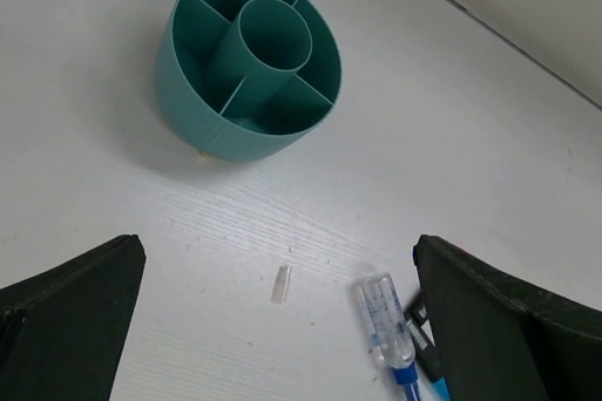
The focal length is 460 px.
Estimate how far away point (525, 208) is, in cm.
61.9
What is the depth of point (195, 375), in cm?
37.4
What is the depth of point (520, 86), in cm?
67.9
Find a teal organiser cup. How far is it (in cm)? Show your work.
Position in the image: (248, 62)
Edge pixels: (163, 34), (334, 102)
Size in the image = √((334 - 163)² + (102 - 34)²) = 184 px
True size ≈ 14.8 cm
Distance = focal length · true size / size in the image = 460 · 14.8 / 184 = 37.0 cm
